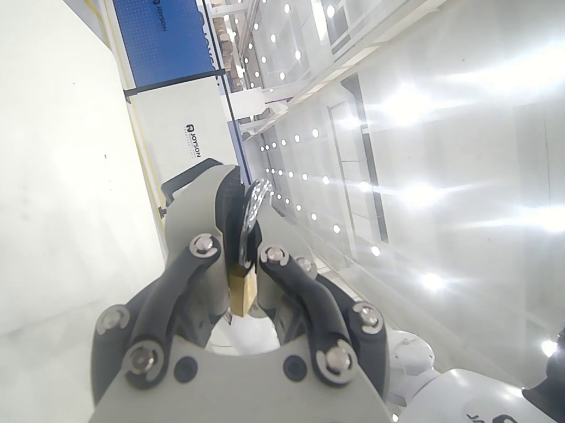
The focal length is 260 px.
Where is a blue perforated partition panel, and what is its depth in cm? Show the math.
Position in the image: (156, 23)
Edges: (119, 26), (197, 7)
Apparent size = sqrt((197 - 119)^2 + (26 - 7)^2) = 80 px
Physical size ≈ 89.7 cm
Depth = focal length * physical size / apparent size = 260 * 89.7 / 80 = 291.5 cm
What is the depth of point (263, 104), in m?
6.238
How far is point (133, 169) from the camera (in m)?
0.623
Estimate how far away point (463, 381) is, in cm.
39.6
